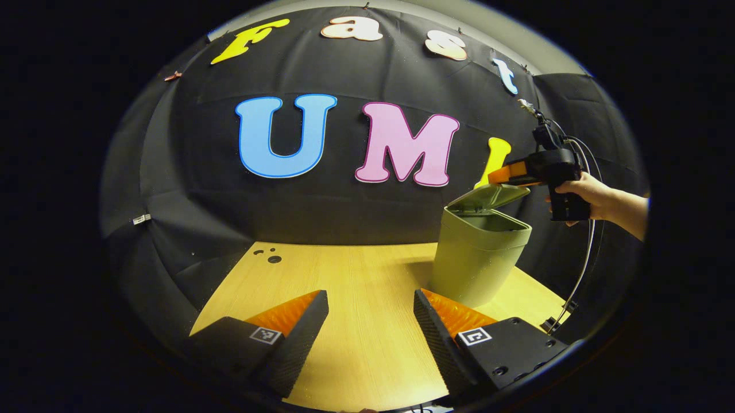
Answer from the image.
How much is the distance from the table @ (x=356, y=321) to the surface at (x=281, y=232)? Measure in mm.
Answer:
about 478 millimeters
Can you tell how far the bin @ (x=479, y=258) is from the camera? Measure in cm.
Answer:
about 33.8 centimeters
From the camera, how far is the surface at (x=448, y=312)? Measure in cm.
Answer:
about 10.0 centimeters
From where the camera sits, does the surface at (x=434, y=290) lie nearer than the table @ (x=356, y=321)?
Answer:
no
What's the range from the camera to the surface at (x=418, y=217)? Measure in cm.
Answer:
about 70.7 centimeters
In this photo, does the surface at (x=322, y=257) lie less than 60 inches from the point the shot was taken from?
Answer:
yes
